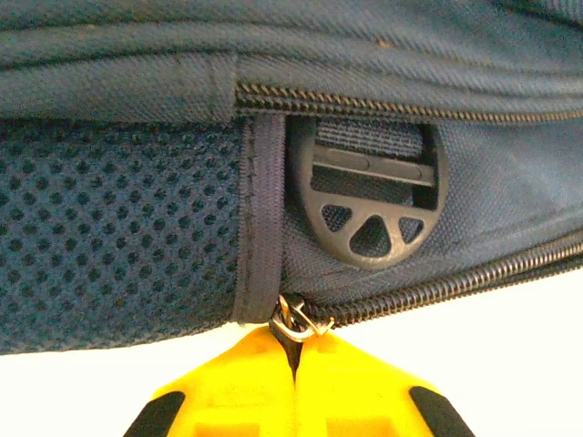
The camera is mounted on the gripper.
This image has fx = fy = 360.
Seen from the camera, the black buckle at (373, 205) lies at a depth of 8.7 cm.
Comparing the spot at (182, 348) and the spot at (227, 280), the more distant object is the spot at (182, 348).
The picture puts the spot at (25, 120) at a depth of 7.6 cm.
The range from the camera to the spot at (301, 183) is 8.3 cm.
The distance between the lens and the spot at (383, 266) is 9.0 cm.
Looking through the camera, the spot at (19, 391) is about 9.8 cm away.
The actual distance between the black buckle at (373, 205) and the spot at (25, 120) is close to 8.0 cm.
